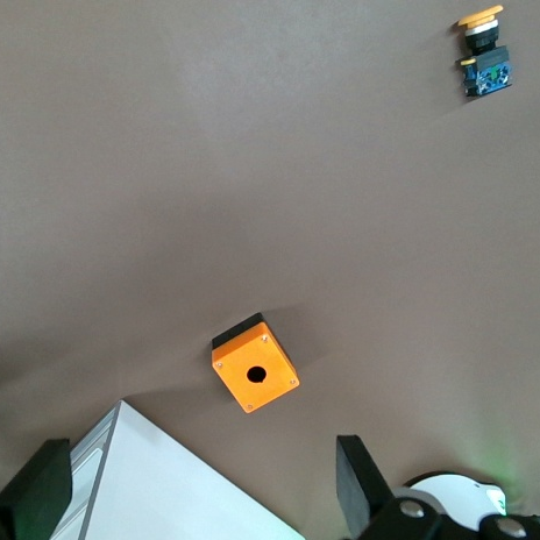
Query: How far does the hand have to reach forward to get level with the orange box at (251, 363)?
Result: About 33 centimeters
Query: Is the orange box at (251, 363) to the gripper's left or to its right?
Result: Right
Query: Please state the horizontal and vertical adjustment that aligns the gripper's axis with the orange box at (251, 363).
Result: Right 4 centimeters / down 7 centimeters
